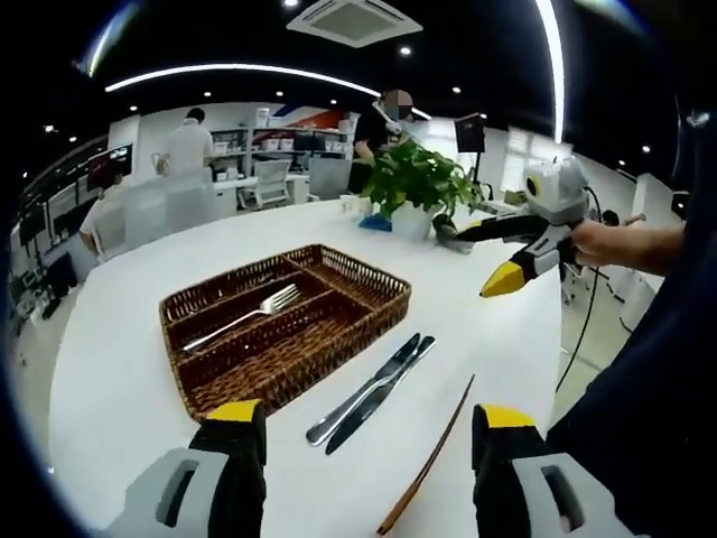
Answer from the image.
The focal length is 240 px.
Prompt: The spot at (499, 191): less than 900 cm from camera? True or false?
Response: True.

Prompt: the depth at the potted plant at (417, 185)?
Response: ~61.2 cm.

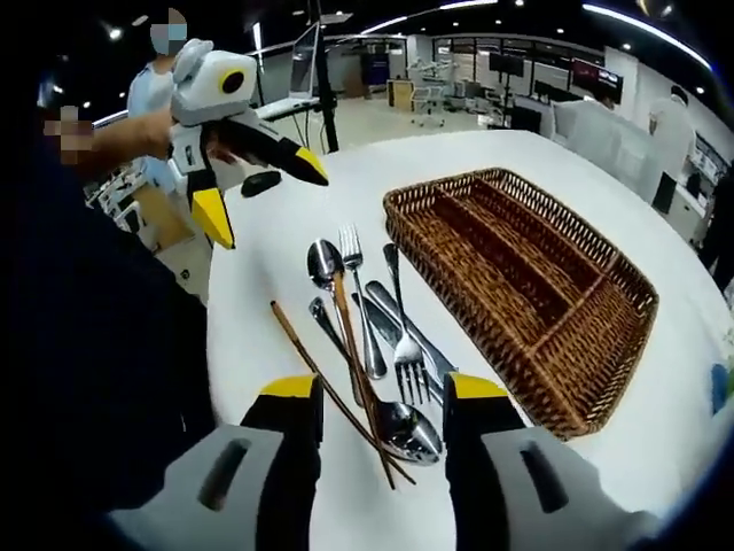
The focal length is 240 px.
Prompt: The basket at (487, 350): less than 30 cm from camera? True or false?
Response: True.

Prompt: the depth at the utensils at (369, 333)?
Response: ~23.1 cm.

